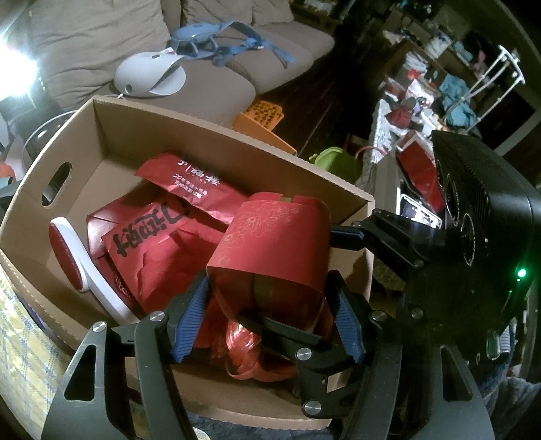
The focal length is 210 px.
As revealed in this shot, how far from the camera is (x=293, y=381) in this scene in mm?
193

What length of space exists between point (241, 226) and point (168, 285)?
0.366 feet

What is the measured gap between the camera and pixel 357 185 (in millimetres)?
610

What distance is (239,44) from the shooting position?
643 millimetres

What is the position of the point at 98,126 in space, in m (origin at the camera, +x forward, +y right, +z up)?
(0.205, -0.244, 0.132)

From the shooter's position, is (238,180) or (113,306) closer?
(113,306)

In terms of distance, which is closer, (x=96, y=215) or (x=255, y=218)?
(x=255, y=218)

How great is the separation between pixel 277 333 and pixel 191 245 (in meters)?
0.141

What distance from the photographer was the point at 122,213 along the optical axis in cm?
22.0

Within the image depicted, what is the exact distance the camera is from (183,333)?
7.2 centimetres

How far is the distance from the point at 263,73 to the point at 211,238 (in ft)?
2.367

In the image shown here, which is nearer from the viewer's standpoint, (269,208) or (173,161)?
(269,208)

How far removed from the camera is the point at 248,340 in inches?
5.66

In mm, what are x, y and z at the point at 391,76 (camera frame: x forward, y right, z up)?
(1026, 828, 979)

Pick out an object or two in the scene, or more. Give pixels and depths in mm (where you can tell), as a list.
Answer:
- orange basket (260,118)
- green container (339,163): 864 mm
- brown sofa (81,42)
- red paper bag (270,246): 105 mm
- yellow checked cloth (15,342)
- open cardboard box (218,135): 195 mm

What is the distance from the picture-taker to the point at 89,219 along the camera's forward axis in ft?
0.675

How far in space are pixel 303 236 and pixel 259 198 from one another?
0.041m

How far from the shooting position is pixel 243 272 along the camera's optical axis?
9.8 centimetres
